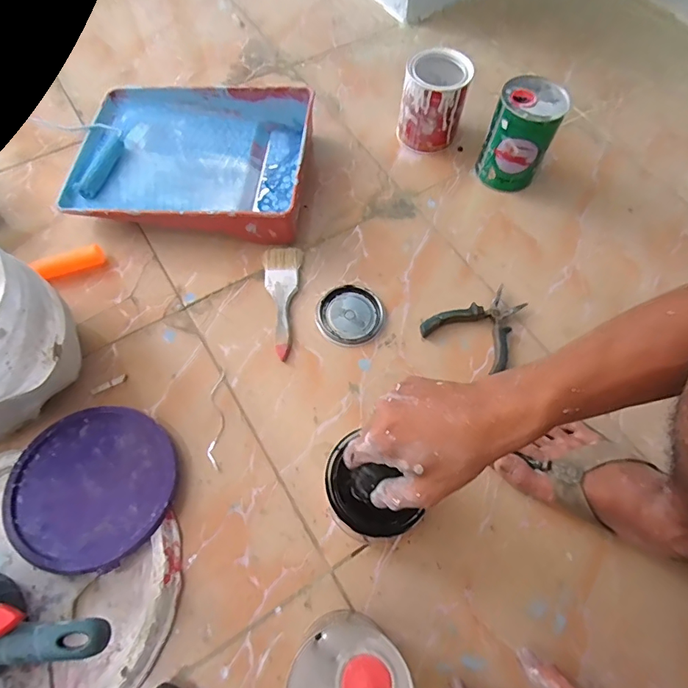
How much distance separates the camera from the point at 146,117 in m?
0.780

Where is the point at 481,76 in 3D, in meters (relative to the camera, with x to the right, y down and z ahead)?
(0.274, -0.536, 0.914)

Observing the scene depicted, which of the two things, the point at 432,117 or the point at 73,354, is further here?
the point at 432,117

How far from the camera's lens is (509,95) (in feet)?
2.206

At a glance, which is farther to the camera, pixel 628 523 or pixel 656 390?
pixel 628 523

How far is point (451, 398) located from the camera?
0.355 meters

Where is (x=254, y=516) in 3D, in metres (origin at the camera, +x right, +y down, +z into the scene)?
(-0.105, 0.203, 0.538)

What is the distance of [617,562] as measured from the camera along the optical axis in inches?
20.32

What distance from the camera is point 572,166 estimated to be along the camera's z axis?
79.1 cm

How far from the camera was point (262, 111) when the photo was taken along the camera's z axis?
0.787 metres

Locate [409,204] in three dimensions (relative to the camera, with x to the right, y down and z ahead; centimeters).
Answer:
(10.9, -23.0, 75.5)

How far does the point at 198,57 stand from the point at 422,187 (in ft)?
1.816

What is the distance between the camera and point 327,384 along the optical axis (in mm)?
615

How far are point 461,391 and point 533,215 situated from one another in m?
0.508

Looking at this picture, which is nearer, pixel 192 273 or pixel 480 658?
pixel 480 658

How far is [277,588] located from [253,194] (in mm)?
576

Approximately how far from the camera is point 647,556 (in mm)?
512

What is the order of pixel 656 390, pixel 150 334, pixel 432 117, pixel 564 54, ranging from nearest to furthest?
1. pixel 656 390
2. pixel 150 334
3. pixel 432 117
4. pixel 564 54

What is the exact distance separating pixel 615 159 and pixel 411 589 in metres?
0.781

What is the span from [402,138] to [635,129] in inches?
17.15

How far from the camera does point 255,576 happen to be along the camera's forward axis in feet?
1.680

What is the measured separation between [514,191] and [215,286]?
50.9cm

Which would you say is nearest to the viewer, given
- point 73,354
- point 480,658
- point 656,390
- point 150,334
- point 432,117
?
point 656,390
